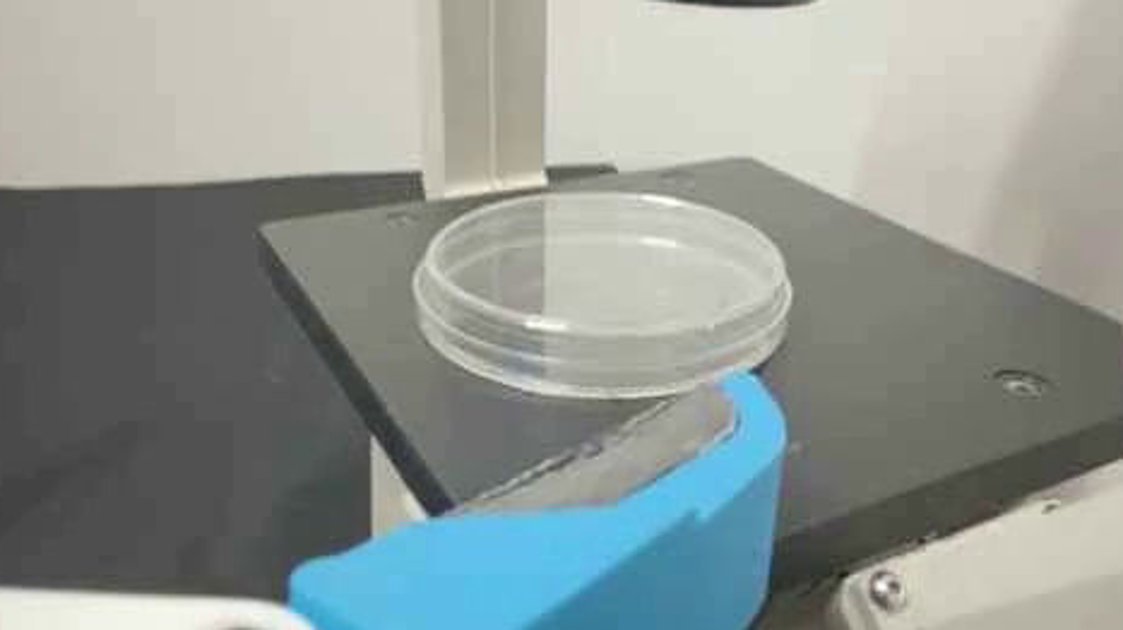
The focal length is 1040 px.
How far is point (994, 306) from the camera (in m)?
0.265
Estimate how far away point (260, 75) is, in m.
0.825
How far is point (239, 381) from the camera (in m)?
0.561
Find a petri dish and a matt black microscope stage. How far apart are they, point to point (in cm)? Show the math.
Petri dish: at (599, 289), depth ≈ 25.4 cm
Matt black microscope stage: at (931, 347), depth ≈ 24.3 cm
Gap in the image plane ≈ 7.8 cm
Depth gap = 25.4 − 24.3 = 1.1 cm
Straight-line distance = √(gap in the image plane² + depth gap²) = √(7.8² + 1.1²) = 7.9 cm
